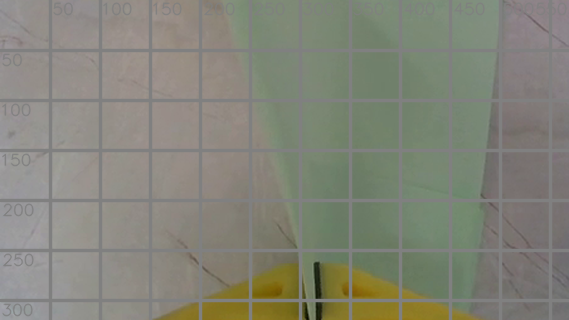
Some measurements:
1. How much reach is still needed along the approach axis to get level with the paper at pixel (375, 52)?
5.0 centimeters.
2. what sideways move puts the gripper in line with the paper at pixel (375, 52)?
Right: 1.6 centimeters.
